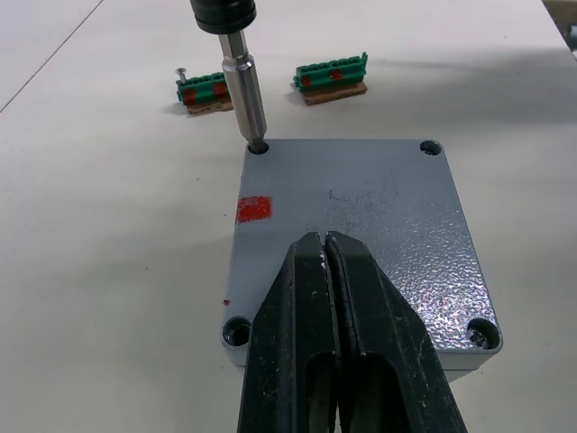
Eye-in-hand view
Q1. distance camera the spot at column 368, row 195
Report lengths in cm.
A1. 11.4 centimetres

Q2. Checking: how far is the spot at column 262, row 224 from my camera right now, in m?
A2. 0.108 metres

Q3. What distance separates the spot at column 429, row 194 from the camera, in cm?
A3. 11.3 centimetres

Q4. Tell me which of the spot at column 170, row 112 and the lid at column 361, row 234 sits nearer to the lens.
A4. the lid at column 361, row 234

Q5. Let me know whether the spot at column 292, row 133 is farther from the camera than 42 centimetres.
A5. nope

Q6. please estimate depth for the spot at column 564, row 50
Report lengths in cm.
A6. 23.2 centimetres

